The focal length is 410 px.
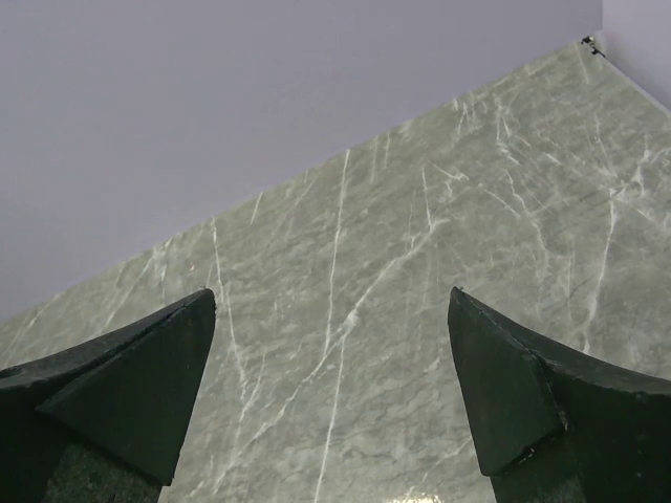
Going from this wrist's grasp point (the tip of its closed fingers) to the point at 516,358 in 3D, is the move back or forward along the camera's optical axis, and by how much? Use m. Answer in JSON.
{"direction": "back", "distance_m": 0.062}

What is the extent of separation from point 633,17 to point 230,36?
453 millimetres

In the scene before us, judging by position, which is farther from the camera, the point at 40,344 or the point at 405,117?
the point at 40,344

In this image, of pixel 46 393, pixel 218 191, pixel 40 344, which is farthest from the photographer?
pixel 40 344

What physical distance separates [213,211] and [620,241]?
547 millimetres

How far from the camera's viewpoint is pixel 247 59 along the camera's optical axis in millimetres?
496

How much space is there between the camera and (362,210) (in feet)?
1.71

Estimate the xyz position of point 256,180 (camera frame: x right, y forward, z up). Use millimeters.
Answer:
(-132, 629, 105)

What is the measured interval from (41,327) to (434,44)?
77.4cm

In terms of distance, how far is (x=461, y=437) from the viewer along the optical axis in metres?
0.33

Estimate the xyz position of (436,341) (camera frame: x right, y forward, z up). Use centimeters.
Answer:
(8.7, 38.3, -8.5)

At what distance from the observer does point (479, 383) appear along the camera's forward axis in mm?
112

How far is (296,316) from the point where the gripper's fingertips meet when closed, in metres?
0.33

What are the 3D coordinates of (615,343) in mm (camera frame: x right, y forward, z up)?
(212, 318, -73)

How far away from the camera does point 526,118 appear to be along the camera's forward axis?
0.49 meters

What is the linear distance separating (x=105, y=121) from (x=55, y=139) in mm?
76

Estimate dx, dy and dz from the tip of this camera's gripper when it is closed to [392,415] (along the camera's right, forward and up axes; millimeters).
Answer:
(49, 214, -128)

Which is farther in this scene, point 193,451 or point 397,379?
point 193,451

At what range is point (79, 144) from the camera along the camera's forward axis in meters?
0.55

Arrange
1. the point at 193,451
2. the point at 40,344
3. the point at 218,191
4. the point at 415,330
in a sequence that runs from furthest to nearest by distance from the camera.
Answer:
the point at 40,344 → the point at 218,191 → the point at 193,451 → the point at 415,330

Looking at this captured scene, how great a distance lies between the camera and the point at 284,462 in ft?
1.25

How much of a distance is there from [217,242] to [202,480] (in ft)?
1.06

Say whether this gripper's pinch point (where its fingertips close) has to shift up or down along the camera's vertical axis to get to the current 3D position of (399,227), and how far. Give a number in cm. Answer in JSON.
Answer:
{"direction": "up", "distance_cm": 4.3}

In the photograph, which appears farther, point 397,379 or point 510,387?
point 397,379

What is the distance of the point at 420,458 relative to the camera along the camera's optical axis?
1.094 feet

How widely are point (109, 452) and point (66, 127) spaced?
0.58 m

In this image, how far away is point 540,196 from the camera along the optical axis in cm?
42.0
